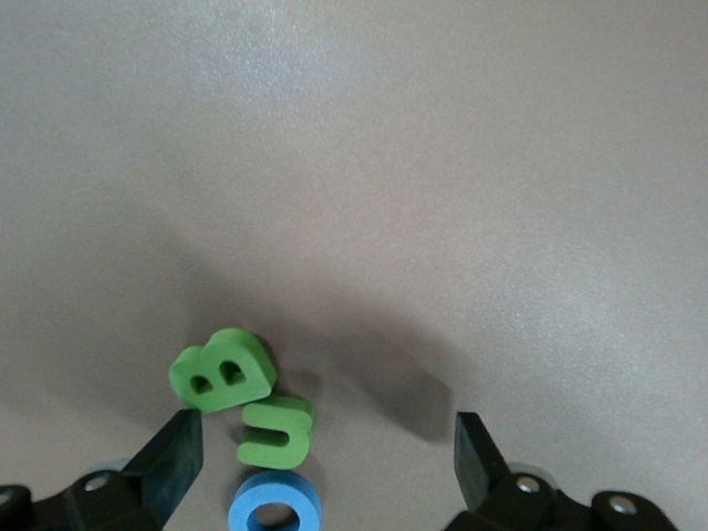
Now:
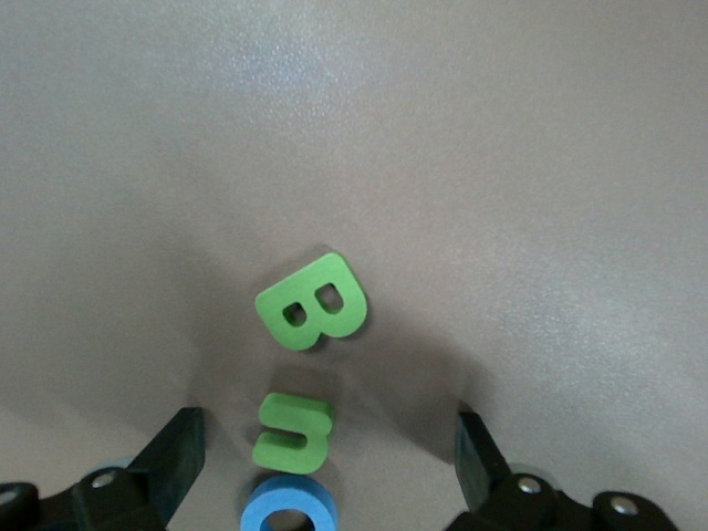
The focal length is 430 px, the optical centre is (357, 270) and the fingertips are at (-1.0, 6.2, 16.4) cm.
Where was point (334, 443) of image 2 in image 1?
[315, 438]
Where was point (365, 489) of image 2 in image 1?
[346, 480]
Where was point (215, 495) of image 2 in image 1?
[203, 491]
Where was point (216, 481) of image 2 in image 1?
[203, 479]
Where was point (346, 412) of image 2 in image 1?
[327, 407]
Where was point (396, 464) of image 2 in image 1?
[375, 455]
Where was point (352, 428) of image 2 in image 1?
[332, 423]
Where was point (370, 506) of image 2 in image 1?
[351, 496]
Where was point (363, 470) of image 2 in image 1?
[344, 463]
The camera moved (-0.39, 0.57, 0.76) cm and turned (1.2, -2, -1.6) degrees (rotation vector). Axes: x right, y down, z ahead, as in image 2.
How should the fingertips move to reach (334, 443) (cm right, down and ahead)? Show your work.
In image 1: (315, 438)
Lens distortion: small
Corrected for the turn = (315, 438) rotated by (-1.2, 2, 1.6) degrees = (325, 447)
Shift in x = 325 - 334 = -9 px, too small to triangulate
Estimated depth ~ 14.6 cm
Right of the camera = (x - centre x) * depth / focal length = (334 - 357) * 14.6 / 430 = -0.8 cm
Down from the camera = (y - centre y) * depth / focal length = (443 - 270) * 14.6 / 430 = 5.9 cm
Offset = (right, down, depth) - fingertips = (-0.8, 5.9, 14.6) - (-1.0, 6.2, 16.4) = (0.2, -0.3, -1.8) cm
Would closing now pinch that exact spot? yes
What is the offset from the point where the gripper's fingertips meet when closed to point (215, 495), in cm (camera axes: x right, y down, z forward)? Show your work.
In image 1: (203, 491)
Lens distortion: small
Corrected for the turn = (203, 491) rotated by (-1.2, 2, 1.6) degrees = (212, 496)
Shift in x = 212 - 215 = -3 px, too small to triangulate
Estimated depth ~ 15.0 cm
Right of the camera = (x - centre x) * depth / focal length = (215 - 357) * 15.0 / 430 = -5.0 cm
Down from the camera = (y - centre y) * depth / focal length = (495 - 270) * 15.0 / 430 = 7.8 cm
Offset = (right, down, depth) - fingertips = (-5.0, 7.8, 15.0) - (-1.0, 6.2, 16.4) = (-4.0, 1.6, -1.4) cm
Would closing now pinch that exact spot? maybe
